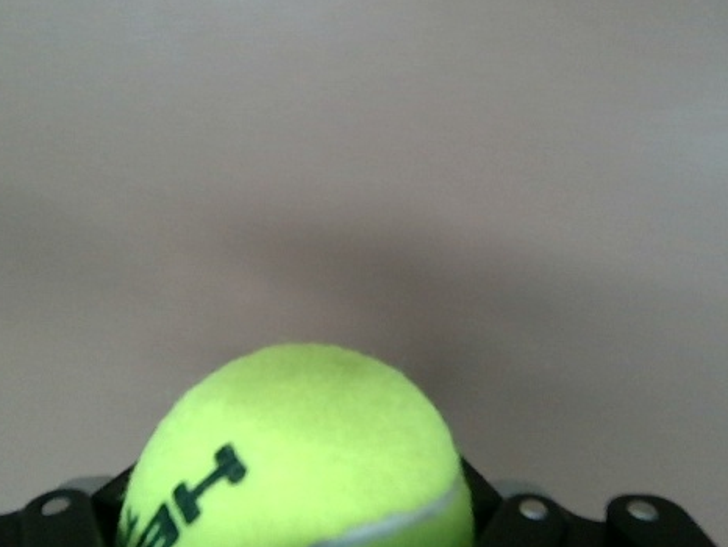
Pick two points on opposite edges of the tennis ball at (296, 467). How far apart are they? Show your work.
Physical span ≈ 5.9 cm
Opposite edges: (135, 467), (460, 467)
Span in the image = 460 - 135 = 325 px
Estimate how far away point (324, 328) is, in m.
0.31
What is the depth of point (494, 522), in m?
0.10
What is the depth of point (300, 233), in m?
0.30
